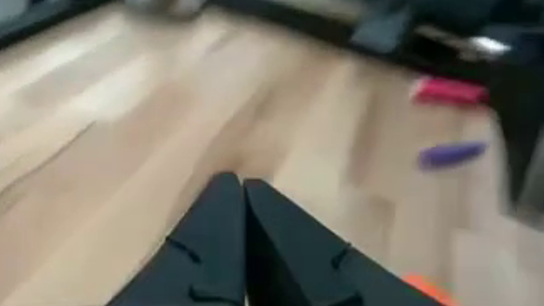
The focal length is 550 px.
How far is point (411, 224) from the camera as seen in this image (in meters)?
0.419

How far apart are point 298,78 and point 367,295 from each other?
524mm

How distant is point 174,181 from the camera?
384 millimetres

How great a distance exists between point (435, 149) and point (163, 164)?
0.821 feet

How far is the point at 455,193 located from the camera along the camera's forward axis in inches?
18.45

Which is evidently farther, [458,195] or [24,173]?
[458,195]

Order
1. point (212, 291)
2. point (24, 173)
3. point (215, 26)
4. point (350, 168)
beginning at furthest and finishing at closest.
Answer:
point (215, 26), point (350, 168), point (24, 173), point (212, 291)

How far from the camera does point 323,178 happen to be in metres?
0.437

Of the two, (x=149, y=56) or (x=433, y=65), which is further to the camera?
(x=433, y=65)

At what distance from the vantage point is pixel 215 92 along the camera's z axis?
1.672ft

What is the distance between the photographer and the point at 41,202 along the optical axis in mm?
331

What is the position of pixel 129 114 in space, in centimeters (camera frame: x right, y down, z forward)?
(-11.8, -3.2, 44.1)

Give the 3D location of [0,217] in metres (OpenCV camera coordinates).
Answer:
(-0.161, 0.039, 0.311)

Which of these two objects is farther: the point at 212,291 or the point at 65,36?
the point at 65,36

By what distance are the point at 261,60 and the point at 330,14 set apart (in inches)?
6.38

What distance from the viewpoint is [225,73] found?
1.790 ft

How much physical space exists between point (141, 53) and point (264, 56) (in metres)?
0.141

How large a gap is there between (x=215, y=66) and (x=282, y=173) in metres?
0.176

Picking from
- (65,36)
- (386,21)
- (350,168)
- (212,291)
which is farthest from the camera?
(386,21)

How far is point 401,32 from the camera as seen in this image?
0.689m

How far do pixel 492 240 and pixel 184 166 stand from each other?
0.230m

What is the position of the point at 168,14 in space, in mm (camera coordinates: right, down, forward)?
(-122, -162, 619)

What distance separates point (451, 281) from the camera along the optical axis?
37.8 cm
